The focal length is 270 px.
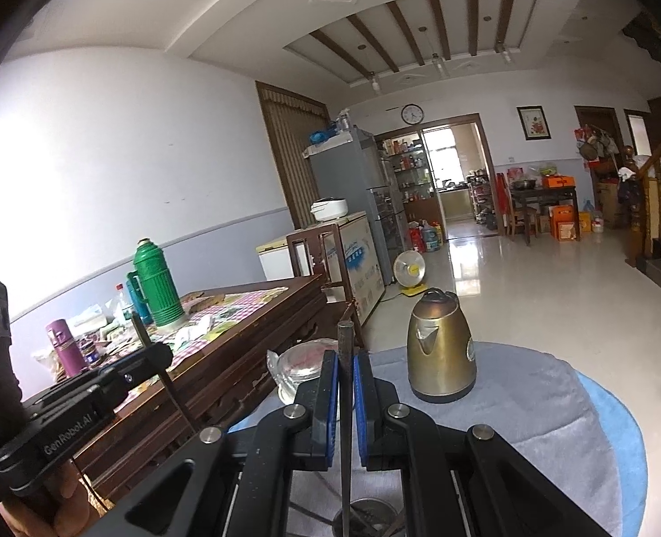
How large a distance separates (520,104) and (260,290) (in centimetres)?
459.1

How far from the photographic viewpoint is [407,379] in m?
0.61

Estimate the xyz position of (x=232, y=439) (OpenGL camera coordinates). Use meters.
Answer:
(-0.031, -0.052, -0.069)

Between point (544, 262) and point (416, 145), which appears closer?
point (544, 262)

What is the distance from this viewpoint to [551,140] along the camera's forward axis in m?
2.87

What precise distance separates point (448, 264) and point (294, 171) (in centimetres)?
208.5

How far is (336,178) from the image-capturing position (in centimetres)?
289.8

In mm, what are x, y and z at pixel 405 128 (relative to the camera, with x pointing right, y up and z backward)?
(1200, 2319, -3939)

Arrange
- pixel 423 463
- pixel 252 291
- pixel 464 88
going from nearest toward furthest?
pixel 423 463
pixel 252 291
pixel 464 88

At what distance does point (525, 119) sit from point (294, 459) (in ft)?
15.88

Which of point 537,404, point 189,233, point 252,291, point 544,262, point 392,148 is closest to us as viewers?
point 537,404

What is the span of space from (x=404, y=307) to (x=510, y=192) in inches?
105.72

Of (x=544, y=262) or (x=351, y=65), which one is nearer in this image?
(x=544, y=262)

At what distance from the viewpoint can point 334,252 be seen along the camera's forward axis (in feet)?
5.80

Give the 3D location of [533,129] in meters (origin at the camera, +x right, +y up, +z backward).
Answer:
(3.103, 2.249, -2.971)

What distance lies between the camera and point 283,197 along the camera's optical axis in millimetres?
2562

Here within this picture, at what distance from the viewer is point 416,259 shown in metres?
2.55

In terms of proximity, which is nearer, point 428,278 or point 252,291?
point 252,291

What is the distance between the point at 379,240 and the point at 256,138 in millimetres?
1636

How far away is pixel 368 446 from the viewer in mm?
67

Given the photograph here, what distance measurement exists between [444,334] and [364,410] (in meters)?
0.44

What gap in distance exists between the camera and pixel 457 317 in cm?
47.6

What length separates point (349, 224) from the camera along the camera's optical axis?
7.421ft
